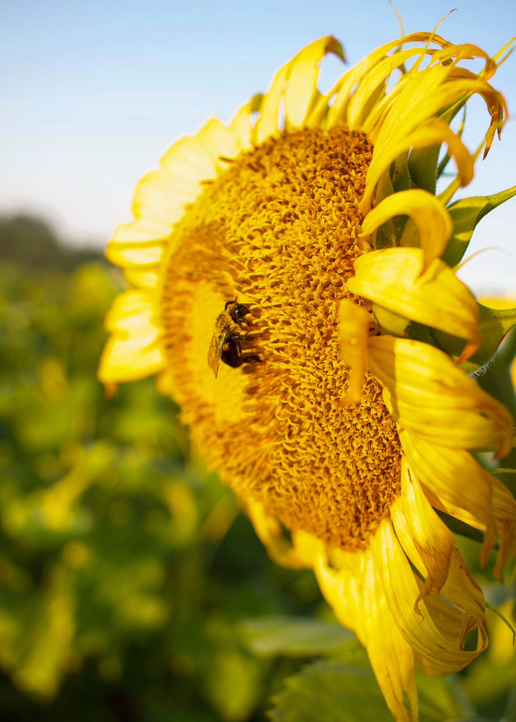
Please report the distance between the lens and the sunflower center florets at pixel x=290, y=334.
It's 7.5 inches away.

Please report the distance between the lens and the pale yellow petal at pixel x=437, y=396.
It's 6.1 inches away.

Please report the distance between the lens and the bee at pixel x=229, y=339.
It's 7.8 inches away.

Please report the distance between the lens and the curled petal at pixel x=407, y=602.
It's 7.2 inches away.

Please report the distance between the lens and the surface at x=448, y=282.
It's 6.1 inches away.

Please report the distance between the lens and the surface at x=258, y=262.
It's 7.7 inches away.

